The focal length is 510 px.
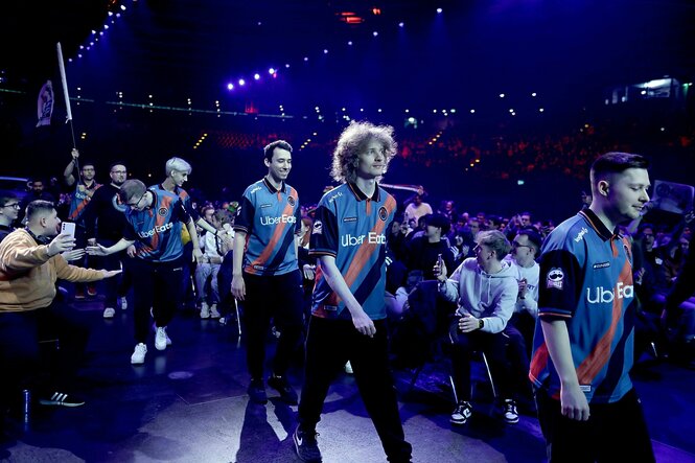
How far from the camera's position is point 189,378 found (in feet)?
16.7

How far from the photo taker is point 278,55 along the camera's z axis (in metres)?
25.5

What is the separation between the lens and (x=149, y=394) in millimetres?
4625

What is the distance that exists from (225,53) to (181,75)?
11.7ft

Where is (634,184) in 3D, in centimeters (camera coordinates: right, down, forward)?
(115, -19, 204)

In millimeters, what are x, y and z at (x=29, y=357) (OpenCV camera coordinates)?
(-2414, 961, 3889)

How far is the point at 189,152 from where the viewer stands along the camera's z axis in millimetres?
26047

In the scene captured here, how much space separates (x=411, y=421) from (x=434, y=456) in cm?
60

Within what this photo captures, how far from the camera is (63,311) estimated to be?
4.37m

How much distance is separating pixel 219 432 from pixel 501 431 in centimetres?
221

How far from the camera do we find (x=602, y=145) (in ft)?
60.1

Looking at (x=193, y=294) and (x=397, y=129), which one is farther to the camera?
(x=397, y=129)

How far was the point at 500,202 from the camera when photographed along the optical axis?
20375mm

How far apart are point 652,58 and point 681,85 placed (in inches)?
59.2

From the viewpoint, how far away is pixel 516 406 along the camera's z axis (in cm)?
458

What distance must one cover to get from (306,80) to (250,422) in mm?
26158

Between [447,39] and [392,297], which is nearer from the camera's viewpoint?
[392,297]

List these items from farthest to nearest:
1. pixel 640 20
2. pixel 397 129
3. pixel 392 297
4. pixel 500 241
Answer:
1. pixel 397 129
2. pixel 640 20
3. pixel 392 297
4. pixel 500 241

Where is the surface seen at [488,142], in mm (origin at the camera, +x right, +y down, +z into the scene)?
(6095, -3838, 22109)

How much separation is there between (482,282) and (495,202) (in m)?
16.8

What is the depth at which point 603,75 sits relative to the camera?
785 inches

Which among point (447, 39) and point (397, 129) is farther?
point (397, 129)

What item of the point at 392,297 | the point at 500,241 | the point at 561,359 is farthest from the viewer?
the point at 392,297
